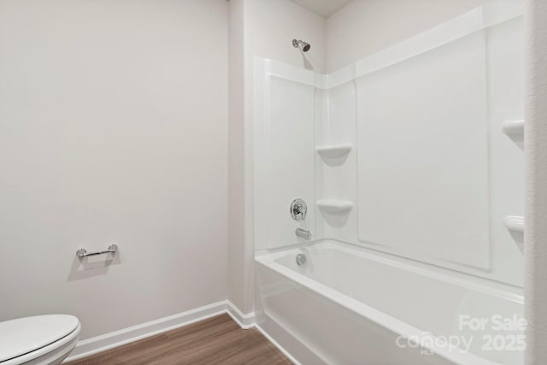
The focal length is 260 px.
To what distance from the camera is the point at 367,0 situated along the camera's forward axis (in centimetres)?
207

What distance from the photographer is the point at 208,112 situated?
2.11 metres

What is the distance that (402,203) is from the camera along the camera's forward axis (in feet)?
5.94

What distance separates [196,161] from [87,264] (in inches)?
38.9

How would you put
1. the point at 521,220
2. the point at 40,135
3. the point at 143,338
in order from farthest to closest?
1. the point at 143,338
2. the point at 40,135
3. the point at 521,220

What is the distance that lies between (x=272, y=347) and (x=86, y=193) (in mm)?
1576

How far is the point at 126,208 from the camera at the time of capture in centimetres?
179

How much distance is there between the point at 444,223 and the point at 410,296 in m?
0.52

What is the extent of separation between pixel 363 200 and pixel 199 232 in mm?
1346

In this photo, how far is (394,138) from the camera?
6.05ft

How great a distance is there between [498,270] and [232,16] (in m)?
2.52

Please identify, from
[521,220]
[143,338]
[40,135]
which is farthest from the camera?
[143,338]

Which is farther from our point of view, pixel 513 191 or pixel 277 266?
pixel 277 266

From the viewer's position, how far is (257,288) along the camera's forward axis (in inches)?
77.0

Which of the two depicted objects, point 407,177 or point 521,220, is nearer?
point 521,220

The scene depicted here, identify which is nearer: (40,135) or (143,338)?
(40,135)

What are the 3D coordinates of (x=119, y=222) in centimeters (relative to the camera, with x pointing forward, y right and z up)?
(176, -105, -27)

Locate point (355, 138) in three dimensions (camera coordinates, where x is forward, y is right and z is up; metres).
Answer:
(2.13, 0.68, 0.36)

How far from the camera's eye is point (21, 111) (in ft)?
4.90

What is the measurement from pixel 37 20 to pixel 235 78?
1.23m

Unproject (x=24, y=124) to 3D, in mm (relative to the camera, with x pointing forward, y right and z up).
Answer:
(1498, -1449, 338)

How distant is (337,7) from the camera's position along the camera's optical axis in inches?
90.4

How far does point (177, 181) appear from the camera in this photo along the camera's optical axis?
1975 mm
